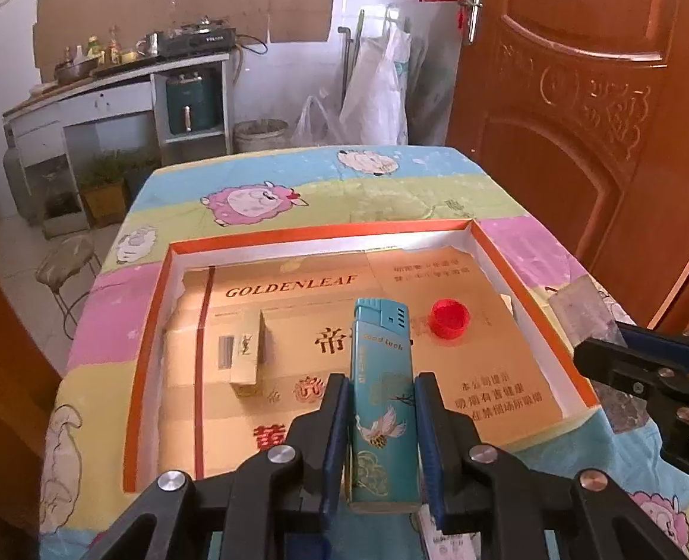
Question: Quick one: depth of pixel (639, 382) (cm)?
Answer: 10.4

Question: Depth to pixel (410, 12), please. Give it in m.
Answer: 1.658

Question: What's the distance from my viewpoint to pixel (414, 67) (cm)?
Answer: 146.2

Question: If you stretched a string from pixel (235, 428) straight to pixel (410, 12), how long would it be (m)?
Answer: 2.215

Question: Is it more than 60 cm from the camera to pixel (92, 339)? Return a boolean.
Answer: False

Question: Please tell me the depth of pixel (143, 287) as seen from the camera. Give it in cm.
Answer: 31.1

